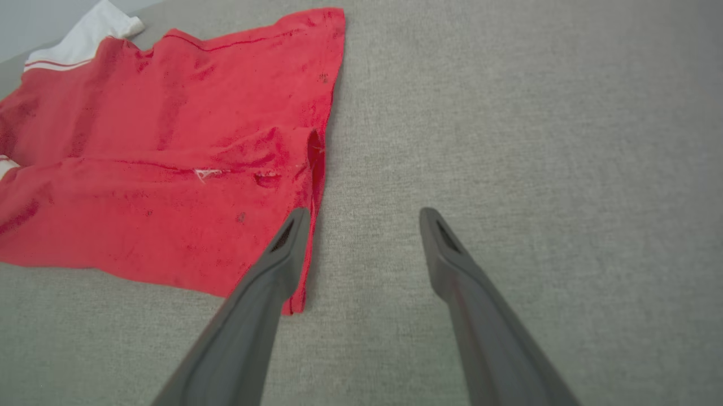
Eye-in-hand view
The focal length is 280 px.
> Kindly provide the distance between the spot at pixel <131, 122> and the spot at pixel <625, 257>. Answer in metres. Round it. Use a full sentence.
The estimated distance from the spot at pixel <625, 257> to the spot at pixel <131, 122> is 0.36 m.
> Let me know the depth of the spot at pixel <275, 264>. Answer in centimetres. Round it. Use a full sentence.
The distance between the lens and the spot at pixel <275, 264> is 8 cm.
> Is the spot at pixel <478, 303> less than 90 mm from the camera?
yes
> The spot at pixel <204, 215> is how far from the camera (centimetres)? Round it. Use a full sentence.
From the lens, the spot at pixel <204, 215> is about 18 cm away.
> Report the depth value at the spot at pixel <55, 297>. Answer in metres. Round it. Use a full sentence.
The camera is separated from the spot at pixel <55, 297> by 0.18 m.
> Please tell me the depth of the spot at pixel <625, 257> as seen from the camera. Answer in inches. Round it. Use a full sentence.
Along the camera's viewing axis, the spot at pixel <625, 257> is 5 in out.
